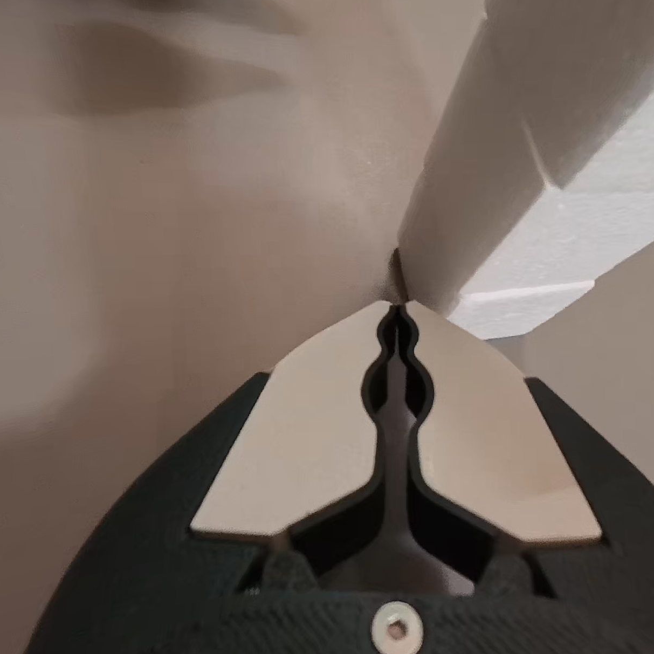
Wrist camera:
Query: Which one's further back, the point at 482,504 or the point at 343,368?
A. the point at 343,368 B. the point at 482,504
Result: A
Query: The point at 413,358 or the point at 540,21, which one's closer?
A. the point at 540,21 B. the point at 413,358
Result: A
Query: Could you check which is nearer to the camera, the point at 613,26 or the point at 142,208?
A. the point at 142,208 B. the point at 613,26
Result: B
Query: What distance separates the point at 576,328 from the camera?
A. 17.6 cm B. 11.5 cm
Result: A
